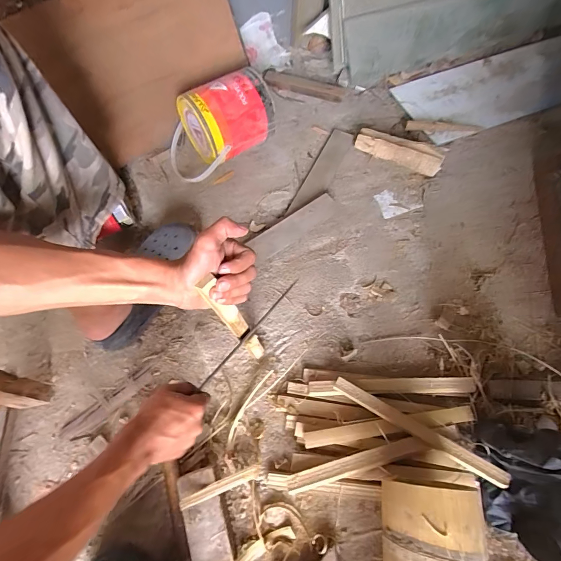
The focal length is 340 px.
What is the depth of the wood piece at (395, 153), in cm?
78.7
